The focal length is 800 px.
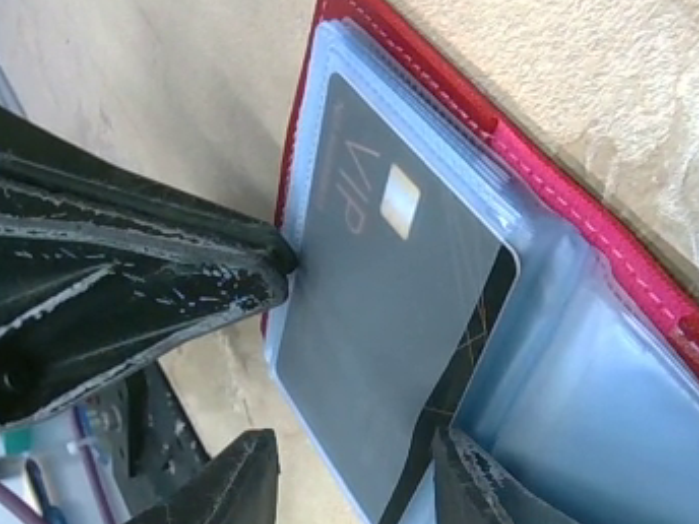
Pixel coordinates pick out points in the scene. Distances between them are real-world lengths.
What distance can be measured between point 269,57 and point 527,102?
9.1 cm

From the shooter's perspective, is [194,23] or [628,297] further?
[194,23]

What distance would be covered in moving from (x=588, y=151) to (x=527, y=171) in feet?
0.035

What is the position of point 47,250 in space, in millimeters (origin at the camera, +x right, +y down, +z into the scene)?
(-63, -2, 169)

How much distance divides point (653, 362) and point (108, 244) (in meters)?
0.109

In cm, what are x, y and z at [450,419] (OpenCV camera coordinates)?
(1.8, 2.8, 14.1)

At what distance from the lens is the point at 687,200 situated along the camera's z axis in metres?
0.103

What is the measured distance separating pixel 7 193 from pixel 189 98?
0.323 feet

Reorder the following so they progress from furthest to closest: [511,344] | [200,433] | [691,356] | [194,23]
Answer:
[200,433] → [194,23] → [511,344] → [691,356]

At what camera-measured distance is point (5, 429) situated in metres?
0.190

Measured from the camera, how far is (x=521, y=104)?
0.127 metres

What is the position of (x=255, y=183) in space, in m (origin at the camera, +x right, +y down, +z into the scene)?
(-0.026, -0.021, 0.221)

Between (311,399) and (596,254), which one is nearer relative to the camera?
(596,254)

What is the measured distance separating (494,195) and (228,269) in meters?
0.069

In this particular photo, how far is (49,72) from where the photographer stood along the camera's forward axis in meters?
0.424

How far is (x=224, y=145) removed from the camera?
236mm

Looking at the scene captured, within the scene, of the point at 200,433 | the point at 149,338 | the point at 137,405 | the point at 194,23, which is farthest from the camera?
the point at 137,405

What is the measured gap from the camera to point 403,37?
0.146 meters

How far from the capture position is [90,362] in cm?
18.7

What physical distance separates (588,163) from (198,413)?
224 millimetres

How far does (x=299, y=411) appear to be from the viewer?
19.5 centimetres

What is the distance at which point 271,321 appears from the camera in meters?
0.199

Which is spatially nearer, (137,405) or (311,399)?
(311,399)
